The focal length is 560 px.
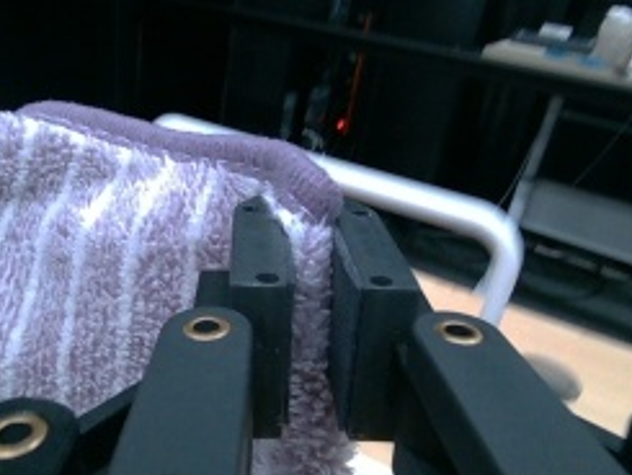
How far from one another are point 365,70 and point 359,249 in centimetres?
201.4

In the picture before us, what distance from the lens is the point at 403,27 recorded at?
1696 mm

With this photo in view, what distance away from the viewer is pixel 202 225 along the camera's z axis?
0.114 m

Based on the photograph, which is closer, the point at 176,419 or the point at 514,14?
the point at 176,419

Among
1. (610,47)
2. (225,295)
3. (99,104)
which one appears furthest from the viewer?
(99,104)

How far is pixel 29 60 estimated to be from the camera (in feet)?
4.391

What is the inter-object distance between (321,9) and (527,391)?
2.119m

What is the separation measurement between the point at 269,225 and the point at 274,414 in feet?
0.107

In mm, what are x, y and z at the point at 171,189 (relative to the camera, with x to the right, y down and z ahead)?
(-33, -11, 124)

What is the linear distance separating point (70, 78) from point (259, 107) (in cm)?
51.8

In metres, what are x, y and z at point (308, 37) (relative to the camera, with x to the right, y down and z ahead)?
(-0.019, -0.431, 1.203)

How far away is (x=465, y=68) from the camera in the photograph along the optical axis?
106.3cm

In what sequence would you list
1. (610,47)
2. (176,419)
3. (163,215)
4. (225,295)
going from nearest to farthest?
(176,419), (225,295), (163,215), (610,47)

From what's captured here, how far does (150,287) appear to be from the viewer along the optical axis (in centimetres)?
10.9

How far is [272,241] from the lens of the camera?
93 mm

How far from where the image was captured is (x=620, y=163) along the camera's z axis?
5.955 ft

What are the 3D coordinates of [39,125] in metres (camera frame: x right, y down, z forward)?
(-0.068, -0.028, 0.130)

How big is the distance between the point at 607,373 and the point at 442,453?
44.1cm

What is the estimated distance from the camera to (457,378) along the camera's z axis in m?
0.065

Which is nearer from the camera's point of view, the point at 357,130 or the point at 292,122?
the point at 292,122

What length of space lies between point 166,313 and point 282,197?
0.118ft

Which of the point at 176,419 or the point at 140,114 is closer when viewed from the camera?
the point at 176,419

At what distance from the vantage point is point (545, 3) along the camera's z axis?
1828mm
